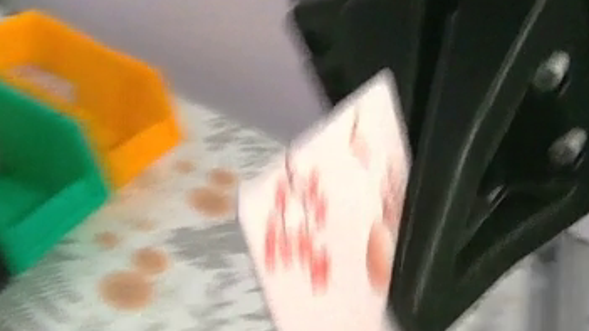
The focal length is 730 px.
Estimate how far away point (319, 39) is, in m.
0.187
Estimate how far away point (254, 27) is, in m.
0.793
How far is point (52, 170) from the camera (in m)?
0.589
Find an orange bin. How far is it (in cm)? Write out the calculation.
Pixel: (29, 49)
Edge pixels: (2, 20), (165, 152)
Span in the image = √((165 − 2)² + (152 − 20)²) = 210 px
Real span ≈ 18.5 cm
Depth = focal length × real span / span in the image = 730 × 18.5 / 210 = 64.3 cm
